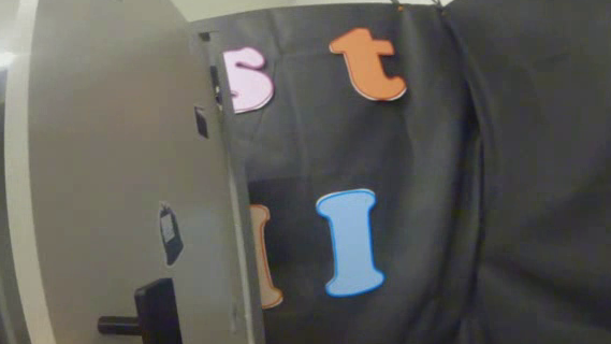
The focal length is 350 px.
i need the depth for the spot at column 271, row 271
Measure in metres.
=> 0.952 m
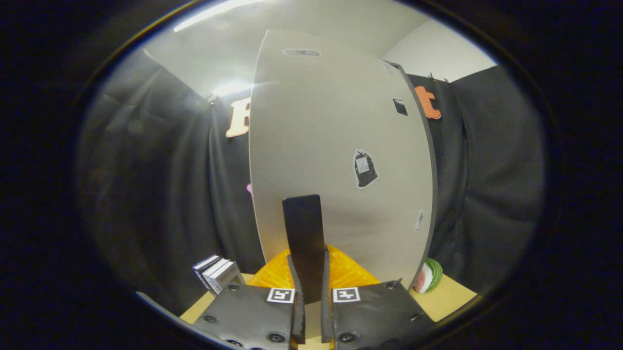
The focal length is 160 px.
i need the depth for the spot at column 440, row 137
Measure in metres.
=> 0.716 m
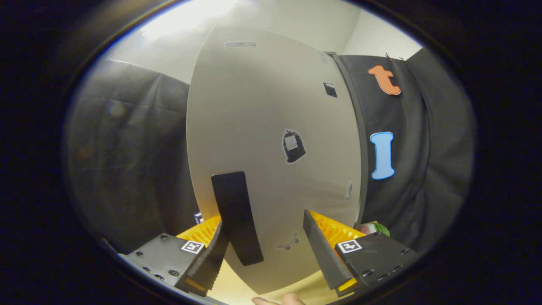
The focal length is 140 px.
i need the depth for the spot at column 167, row 131
Measure in metres.
=> 0.793 m
